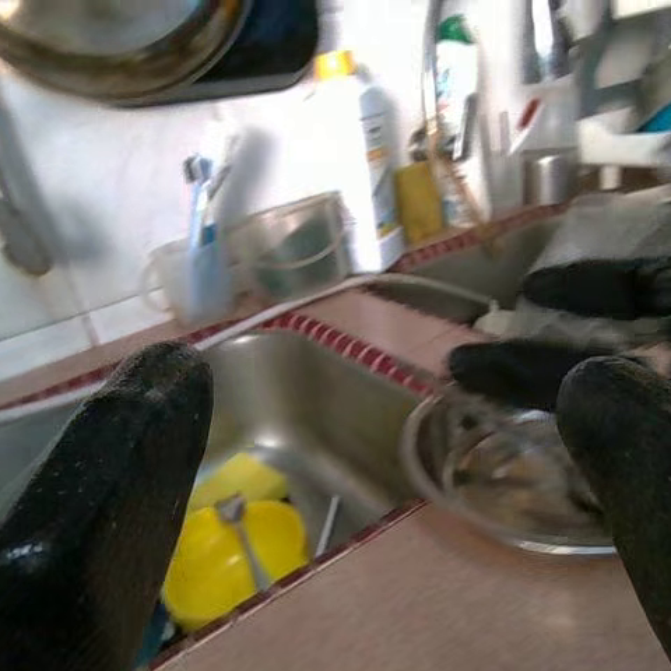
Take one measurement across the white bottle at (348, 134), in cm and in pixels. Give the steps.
Actual size ~ 22.5 cm
Edge pixels: (338, 52), (366, 271)
Size in pixels = sqrt((366 - 338)**2 + (271 - 52)**2) = 221 px
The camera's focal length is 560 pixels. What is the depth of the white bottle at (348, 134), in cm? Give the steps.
Distance from the camera = focal length * actual size / size in pixels = 560 * 22.5 / 221 = 57.0 cm
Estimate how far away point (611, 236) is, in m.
0.673
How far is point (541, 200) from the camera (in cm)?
78.7
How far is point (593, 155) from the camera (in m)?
0.768
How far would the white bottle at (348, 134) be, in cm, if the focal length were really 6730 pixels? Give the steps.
Distance from the camera = focal length * actual size / size in pixels = 6730 * 22.5 / 221 = 685.2 cm
